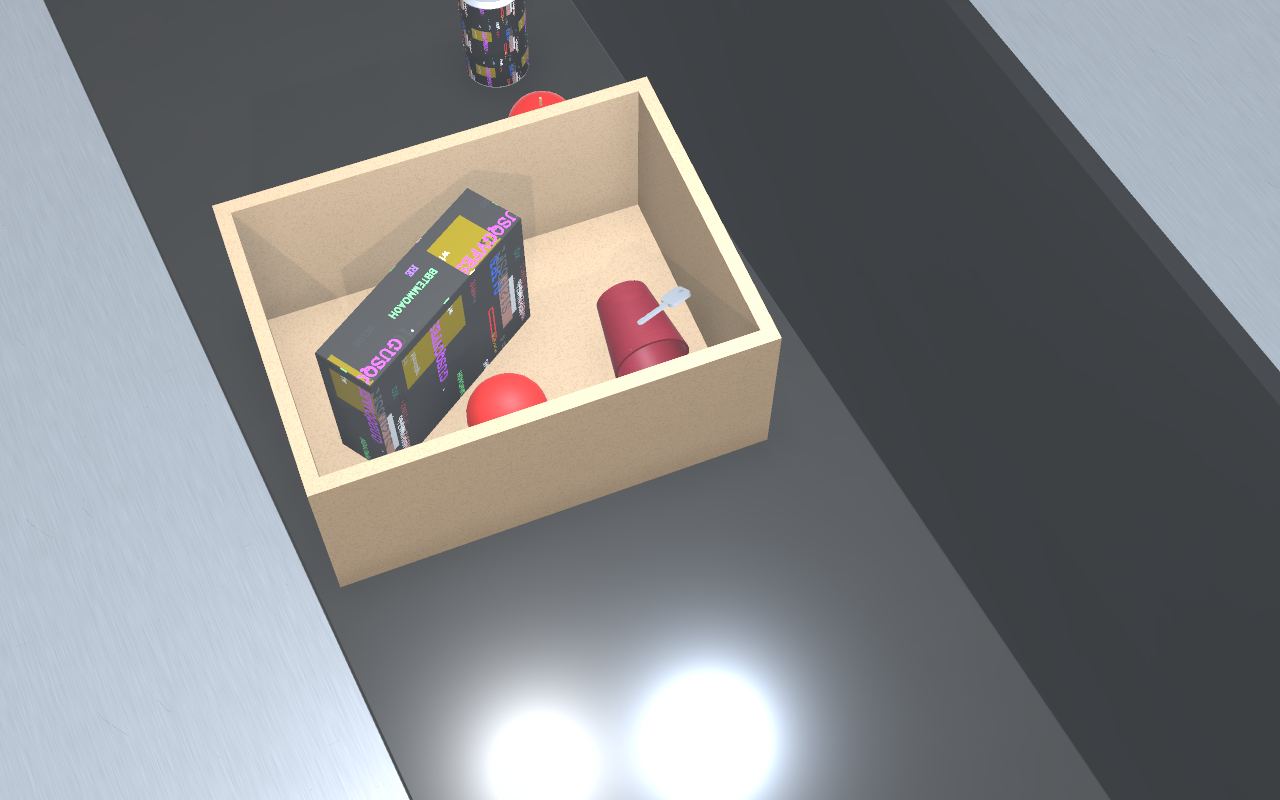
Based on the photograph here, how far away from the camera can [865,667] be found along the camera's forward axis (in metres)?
1.398

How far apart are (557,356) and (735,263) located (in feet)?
0.751

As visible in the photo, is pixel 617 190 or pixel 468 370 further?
pixel 617 190

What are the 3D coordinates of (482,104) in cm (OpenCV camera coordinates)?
(-16.1, -30.2, 170.7)

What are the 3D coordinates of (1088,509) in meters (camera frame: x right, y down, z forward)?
(0.451, 0.110, 1.678)

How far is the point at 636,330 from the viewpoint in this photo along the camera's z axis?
58.41 inches

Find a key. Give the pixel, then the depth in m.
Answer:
(668, 300), 1.493 m

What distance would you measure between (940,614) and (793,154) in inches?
29.63

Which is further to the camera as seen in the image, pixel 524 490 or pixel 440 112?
pixel 440 112

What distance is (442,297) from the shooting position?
4.579ft

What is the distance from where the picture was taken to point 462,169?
58.79 inches

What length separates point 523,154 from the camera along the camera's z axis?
1508 millimetres

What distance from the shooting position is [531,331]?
156.3cm

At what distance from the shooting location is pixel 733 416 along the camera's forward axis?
144.6 cm

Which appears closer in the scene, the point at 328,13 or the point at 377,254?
the point at 377,254

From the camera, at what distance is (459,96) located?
5.617 ft

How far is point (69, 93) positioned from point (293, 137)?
1.025 m

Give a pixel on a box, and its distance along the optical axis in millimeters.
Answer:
(427, 329), 1390 millimeters

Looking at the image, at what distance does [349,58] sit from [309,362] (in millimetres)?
374
